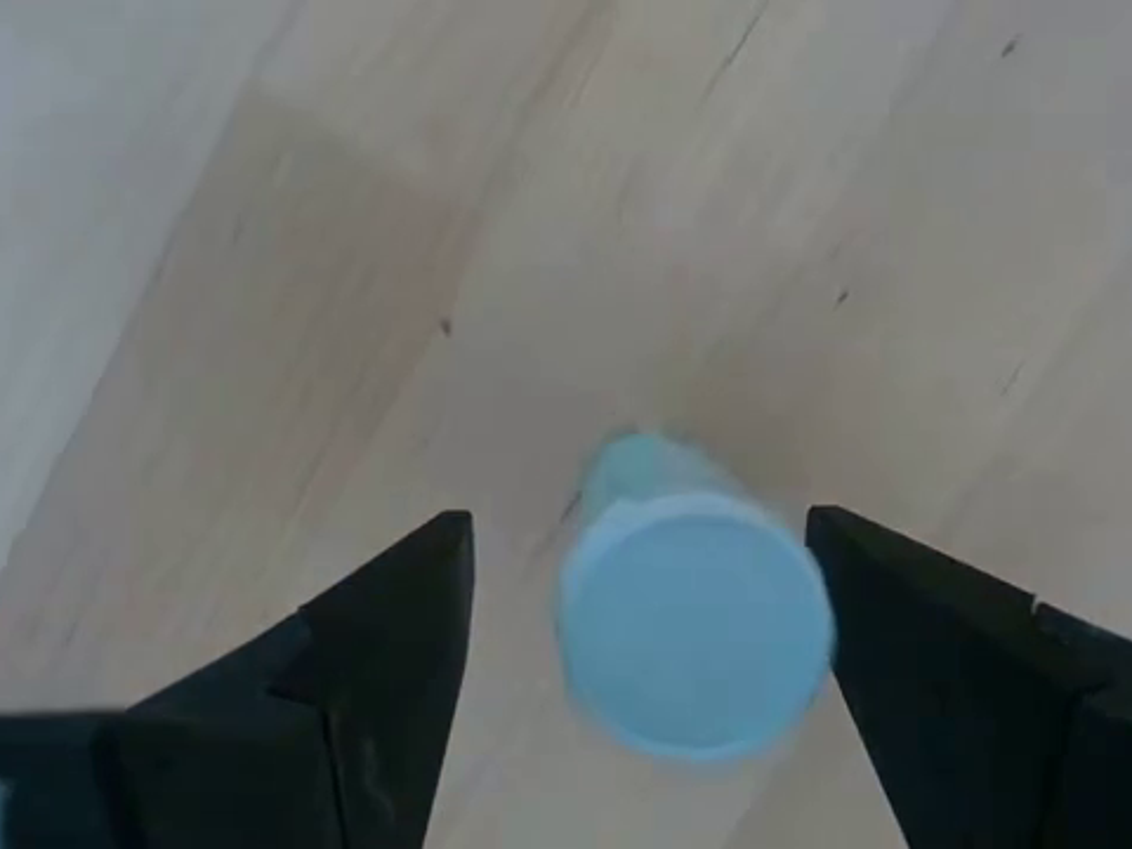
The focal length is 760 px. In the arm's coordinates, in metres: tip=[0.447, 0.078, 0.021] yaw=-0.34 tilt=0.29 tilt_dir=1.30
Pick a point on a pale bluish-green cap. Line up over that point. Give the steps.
Pale bluish-green cap: at (694, 619)
Spot straight below the gripper: (648, 547)
Gap right in the image ≈ 0.002 m
Gap up in the image ≈ 0.002 m
Image right, in the arm's axes = (cos(yaw), sin(yaw)) = (cos(-0.34), sin(-0.34)) = (0.943, -0.333)
Image up, in the arm's axes = (-sin(yaw), cos(yaw)) = (0.333, 0.943)
Move = gap right × image right + gap up × image up = 0.002 × (0.943, -0.333) + 0.002 × (0.333, 0.943) = (0.003, 0.001) m
Goal = tip + move = (0.447, 0.078) + (0.003, 0.001) = (0.450, 0.079) m
Distance to move = √(0.003² + 0.001²) = 0.003 m
Already lined up (within 0.02 m)? 0.003 < 0.02, so yes
